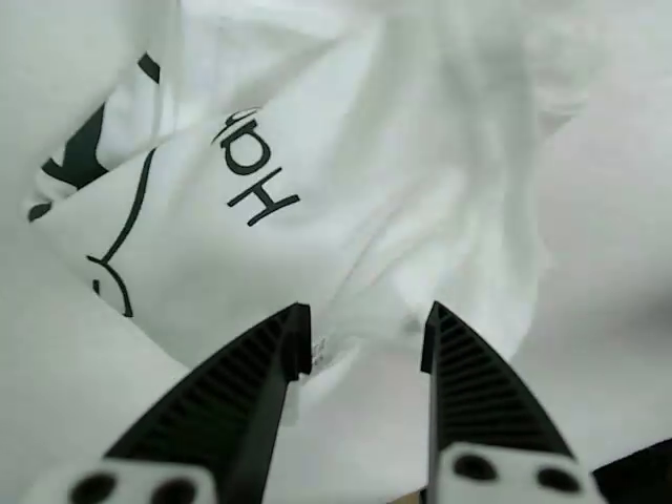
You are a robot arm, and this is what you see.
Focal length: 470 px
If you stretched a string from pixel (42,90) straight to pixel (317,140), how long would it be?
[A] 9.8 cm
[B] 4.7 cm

A

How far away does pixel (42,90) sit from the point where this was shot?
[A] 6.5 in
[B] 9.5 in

A

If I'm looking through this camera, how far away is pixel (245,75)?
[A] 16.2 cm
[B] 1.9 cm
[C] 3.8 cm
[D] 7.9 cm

A

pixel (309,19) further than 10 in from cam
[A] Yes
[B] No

B

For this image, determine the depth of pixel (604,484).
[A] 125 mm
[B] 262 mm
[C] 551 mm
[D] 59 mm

B

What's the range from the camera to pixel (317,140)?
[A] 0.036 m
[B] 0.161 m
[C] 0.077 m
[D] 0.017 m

B

